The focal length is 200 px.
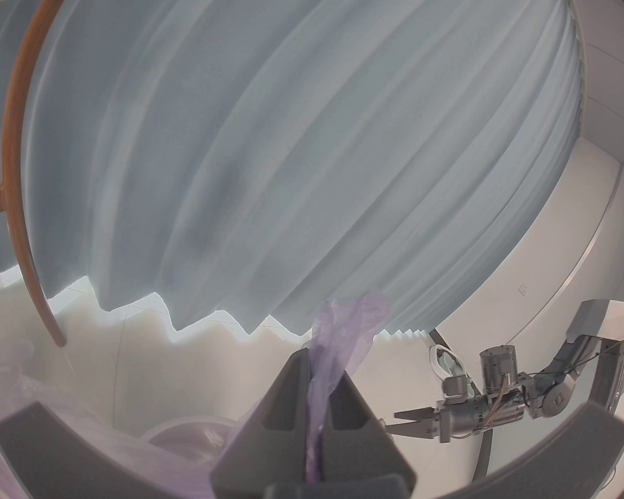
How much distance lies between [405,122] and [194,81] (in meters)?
0.40

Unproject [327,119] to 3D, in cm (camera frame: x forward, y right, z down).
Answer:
(33.6, 3.0, -24.5)

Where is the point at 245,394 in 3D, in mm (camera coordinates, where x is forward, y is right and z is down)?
(467, -184, 404)

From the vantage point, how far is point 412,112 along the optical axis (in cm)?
35.2

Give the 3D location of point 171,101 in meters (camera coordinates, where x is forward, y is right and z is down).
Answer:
(0.197, -0.192, -0.202)

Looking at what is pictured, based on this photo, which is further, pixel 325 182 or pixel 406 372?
pixel 406 372

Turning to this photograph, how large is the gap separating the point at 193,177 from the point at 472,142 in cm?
71.6

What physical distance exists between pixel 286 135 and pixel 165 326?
573 mm

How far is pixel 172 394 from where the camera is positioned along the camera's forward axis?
0.35m

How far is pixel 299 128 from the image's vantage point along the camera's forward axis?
269 millimetres

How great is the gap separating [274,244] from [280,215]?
8.4cm

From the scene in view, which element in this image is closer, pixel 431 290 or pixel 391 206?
pixel 391 206

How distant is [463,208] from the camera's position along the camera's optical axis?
1.922ft

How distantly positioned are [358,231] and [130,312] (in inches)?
27.12

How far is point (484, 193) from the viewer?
617 millimetres

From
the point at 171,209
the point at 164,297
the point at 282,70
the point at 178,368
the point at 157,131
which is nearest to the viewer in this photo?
the point at 157,131

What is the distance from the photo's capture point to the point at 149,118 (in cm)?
18.8

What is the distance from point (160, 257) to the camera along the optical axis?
410 millimetres

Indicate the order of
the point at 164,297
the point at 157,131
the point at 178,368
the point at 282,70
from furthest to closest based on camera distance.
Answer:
the point at 164,297, the point at 178,368, the point at 282,70, the point at 157,131

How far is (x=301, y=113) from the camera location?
10.16 inches

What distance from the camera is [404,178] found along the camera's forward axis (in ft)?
1.67

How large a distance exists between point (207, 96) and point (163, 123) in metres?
0.08

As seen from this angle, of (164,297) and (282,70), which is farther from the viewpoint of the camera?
(164,297)
